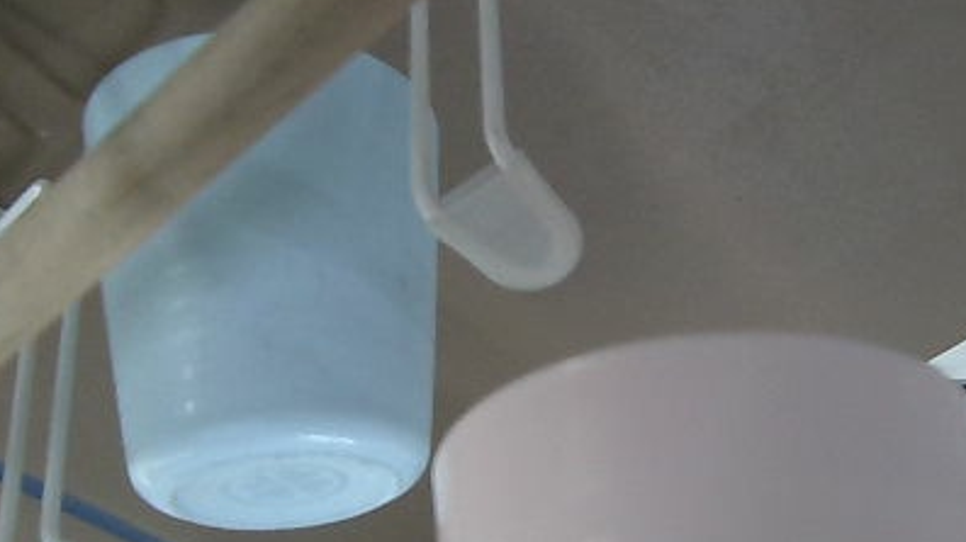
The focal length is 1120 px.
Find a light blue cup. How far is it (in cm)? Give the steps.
Pixel: (268, 317)
Opposite edges: (109, 324), (434, 276)
Apparent size = √((434 − 109)² + (324 − 276)²) = 329 px
Real size ≈ 6.3 cm
Depth = focal length × real size / apparent size = 1120 × 6.3 / 329 = 21.4 cm
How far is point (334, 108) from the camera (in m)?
0.225
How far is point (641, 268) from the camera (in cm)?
40.8
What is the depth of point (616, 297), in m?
0.417
